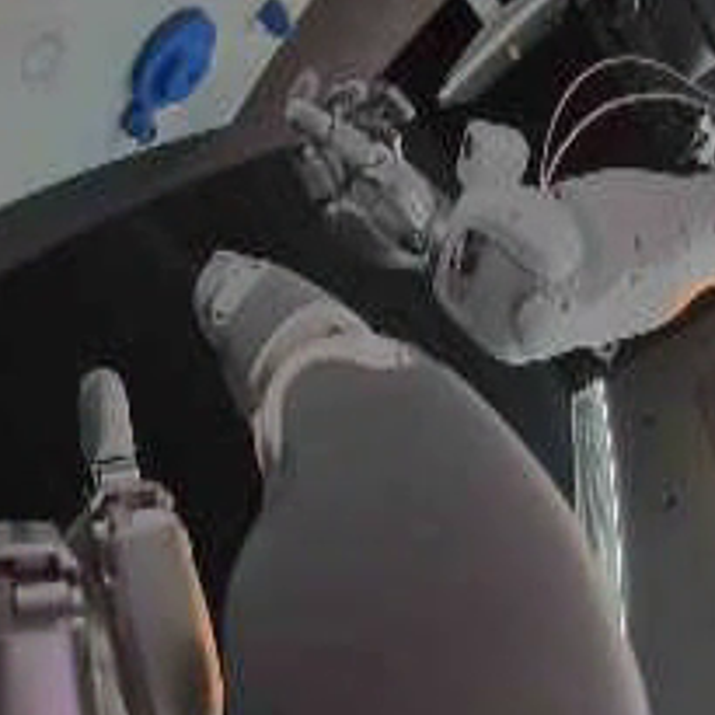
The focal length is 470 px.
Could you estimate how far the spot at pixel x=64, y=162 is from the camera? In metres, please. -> 0.254
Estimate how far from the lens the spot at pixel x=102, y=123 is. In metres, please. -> 0.263
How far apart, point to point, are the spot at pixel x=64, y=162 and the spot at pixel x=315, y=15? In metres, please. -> 0.263
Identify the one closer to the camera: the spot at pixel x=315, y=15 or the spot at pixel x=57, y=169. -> spot at pixel x=57, y=169
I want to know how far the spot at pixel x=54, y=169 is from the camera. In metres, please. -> 0.249
